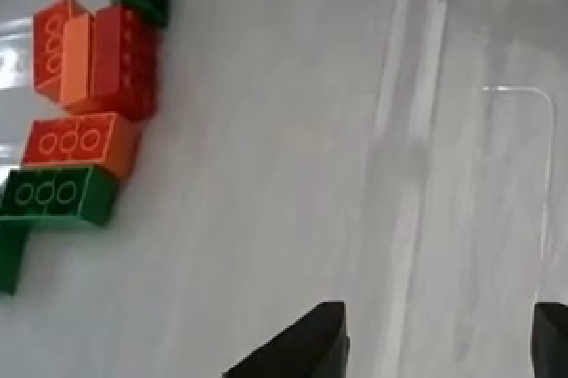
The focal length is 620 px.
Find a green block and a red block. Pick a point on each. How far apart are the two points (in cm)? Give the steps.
Green block: pixel (60, 195), depth ~ 34.6 cm
Red block: pixel (123, 41), depth ~ 35.9 cm
Offset across the image ~ 9.6 cm
Depth offset = 35.9 - 34.6 = 1.3 cm
Distance = sqrt(offset across the image**2 + depth offset**2) = sqrt(9.6**2 + 1.3**2) = 9.7 cm
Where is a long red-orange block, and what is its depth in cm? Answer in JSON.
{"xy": [64, 10], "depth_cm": 39.4}
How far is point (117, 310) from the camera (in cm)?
33.5
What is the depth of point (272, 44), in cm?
36.1
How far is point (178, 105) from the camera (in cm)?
36.9
